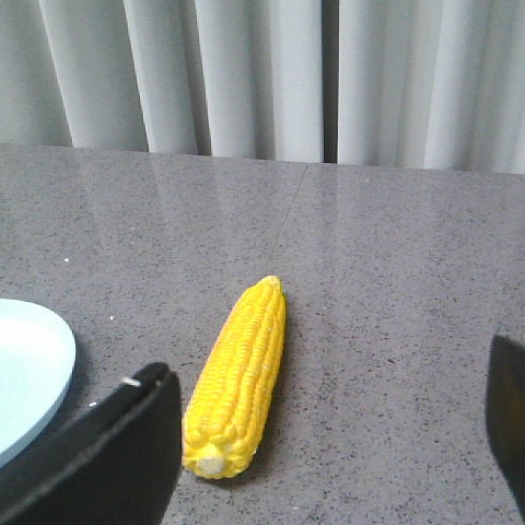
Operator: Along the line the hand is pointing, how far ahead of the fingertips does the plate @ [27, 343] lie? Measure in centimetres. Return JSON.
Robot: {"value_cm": 26.1}
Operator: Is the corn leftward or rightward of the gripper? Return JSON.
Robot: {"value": "left"}
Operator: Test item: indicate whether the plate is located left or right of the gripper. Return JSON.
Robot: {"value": "left"}
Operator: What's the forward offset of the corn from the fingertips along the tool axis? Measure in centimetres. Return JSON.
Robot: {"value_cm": 15.1}
